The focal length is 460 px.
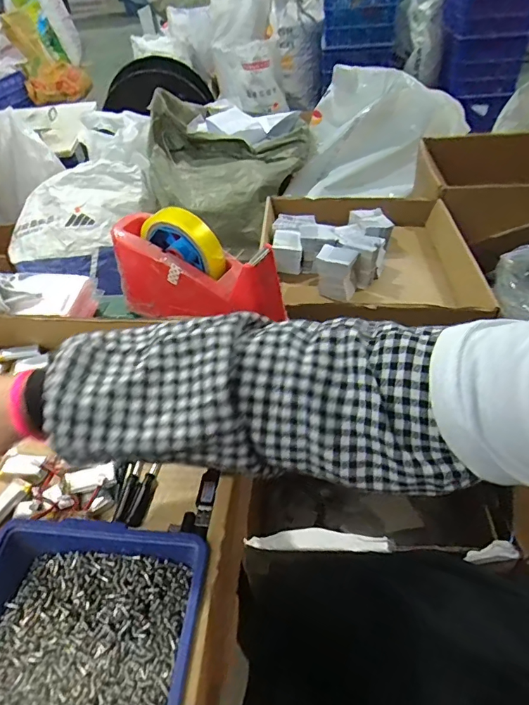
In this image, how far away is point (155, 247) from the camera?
493 mm

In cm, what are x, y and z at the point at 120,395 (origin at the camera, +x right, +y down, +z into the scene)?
(-8.9, 2.6, 28.5)

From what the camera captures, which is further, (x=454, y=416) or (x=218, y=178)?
(x=218, y=178)

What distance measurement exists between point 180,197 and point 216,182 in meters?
0.107

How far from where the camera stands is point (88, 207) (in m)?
1.207

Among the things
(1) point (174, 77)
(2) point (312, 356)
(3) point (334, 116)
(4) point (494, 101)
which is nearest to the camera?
(2) point (312, 356)

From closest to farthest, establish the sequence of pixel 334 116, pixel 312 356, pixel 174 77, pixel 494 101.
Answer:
pixel 312 356
pixel 334 116
pixel 174 77
pixel 494 101

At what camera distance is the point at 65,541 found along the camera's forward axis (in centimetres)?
31.1

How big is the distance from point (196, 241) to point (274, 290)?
0.094 metres

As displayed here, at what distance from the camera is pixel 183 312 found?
51.0cm

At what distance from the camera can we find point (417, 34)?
234.9 centimetres

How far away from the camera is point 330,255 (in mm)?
759

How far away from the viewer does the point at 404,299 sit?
2.623 ft

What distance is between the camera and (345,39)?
234.8cm

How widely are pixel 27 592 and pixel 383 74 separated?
4.376 ft

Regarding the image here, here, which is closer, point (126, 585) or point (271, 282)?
point (126, 585)

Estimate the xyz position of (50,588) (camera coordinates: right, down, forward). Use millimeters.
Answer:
(-141, 155, 303)

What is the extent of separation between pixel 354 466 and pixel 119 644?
182mm

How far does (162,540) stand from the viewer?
30.1 cm

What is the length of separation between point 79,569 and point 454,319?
0.596 meters

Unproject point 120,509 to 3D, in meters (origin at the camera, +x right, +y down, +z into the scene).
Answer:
(-0.117, 0.127, 0.373)

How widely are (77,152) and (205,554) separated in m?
2.001

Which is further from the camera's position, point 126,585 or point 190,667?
point 126,585
